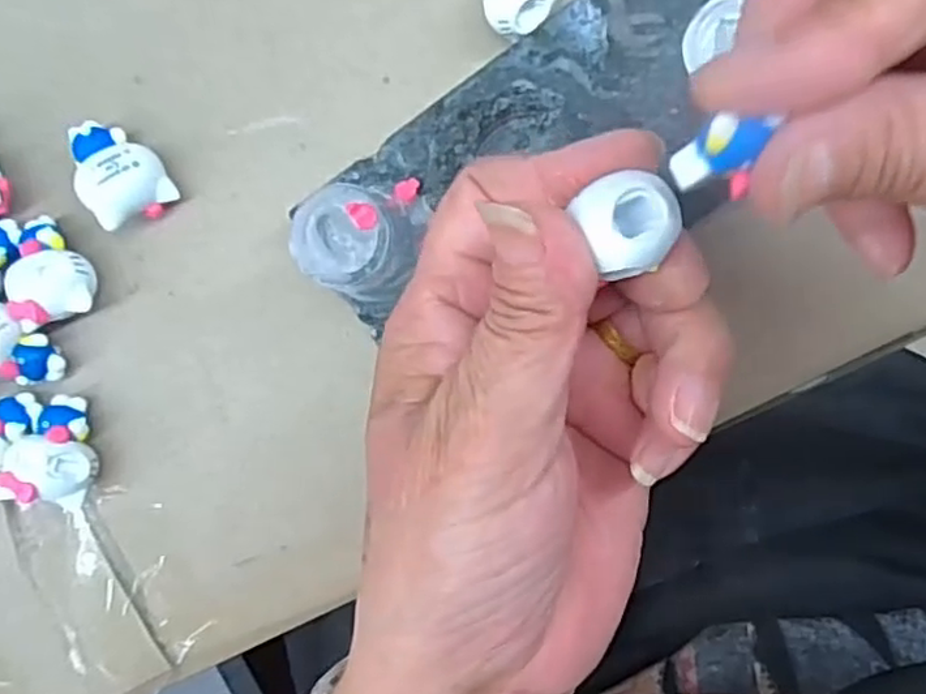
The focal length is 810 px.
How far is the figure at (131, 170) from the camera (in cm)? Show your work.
Opposite edges: (89, 121), (148, 219)
Actual size ≈ 3.6 cm
Size in pixels = √((148 - 89)² + (219 - 121)²) = 114 px
Depth = focal length × actual size / size in pixels = 810 × 3.6 / 114 = 25.6 cm
